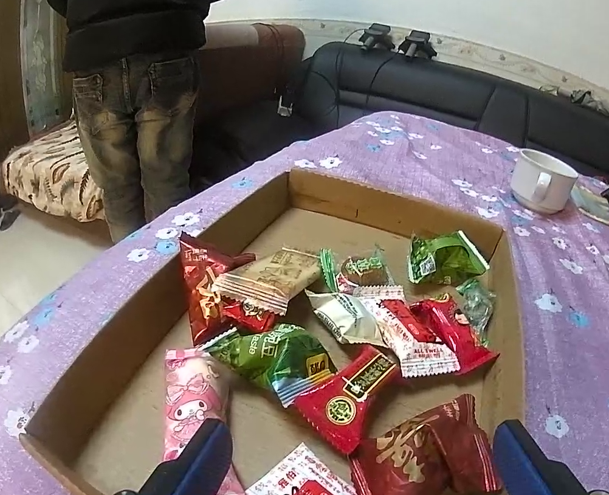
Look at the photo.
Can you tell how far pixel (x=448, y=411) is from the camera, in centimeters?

About 14.0 cm

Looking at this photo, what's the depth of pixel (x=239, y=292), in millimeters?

About 201 mm

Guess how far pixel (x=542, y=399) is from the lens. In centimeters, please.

About 18.3 cm

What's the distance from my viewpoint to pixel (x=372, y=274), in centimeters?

About 24.5 cm

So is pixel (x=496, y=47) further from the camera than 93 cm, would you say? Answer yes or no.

Yes

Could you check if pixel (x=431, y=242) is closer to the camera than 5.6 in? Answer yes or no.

No

